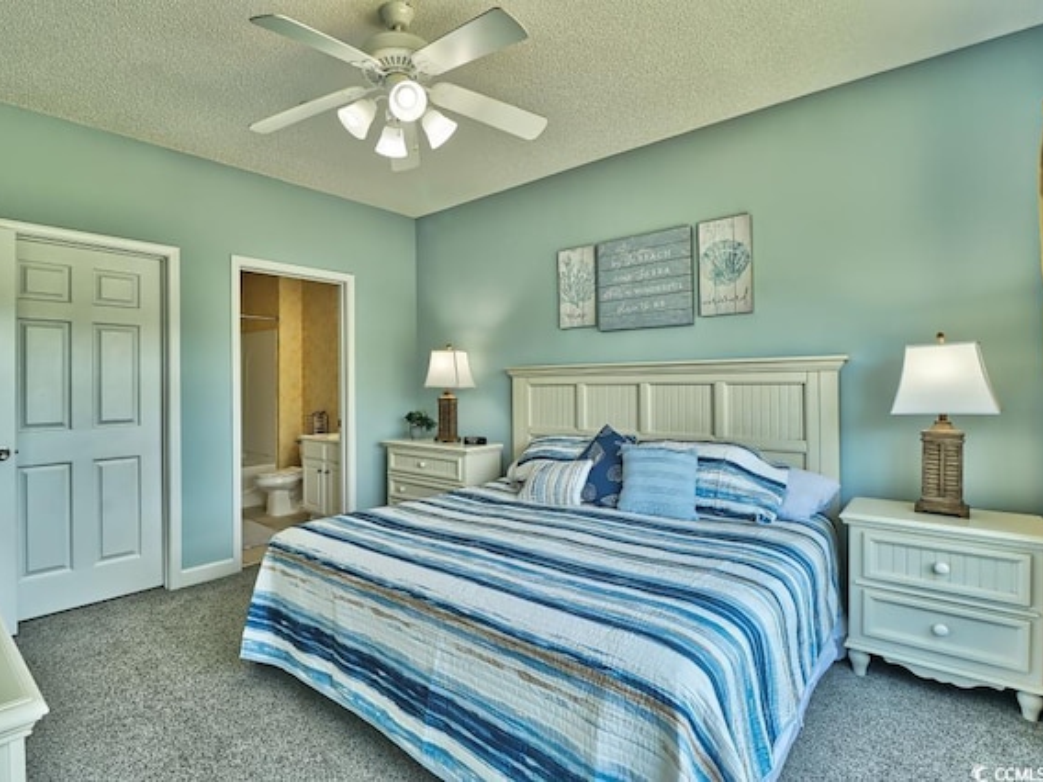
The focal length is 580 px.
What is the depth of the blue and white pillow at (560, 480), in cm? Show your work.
Endpoints: (518, 497), (592, 462)
Physical size ≈ 39.4 cm
Apparent size = √((592 − 518)² + (497 − 462)²) = 82 px
Distance = focal length × physical size ÷ apparent size = 580 × 39.4 ÷ 82 = 278.7 cm
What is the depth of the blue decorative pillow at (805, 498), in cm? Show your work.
Endpoints: (786, 484), (837, 494)
Physical size ≈ 22.9 cm
Apparent size = √((837 − 786)² + (494 − 484)²) = 52 px
Distance = focal length × physical size ÷ apparent size = 580 × 22.9 ÷ 52 = 255.4 cm
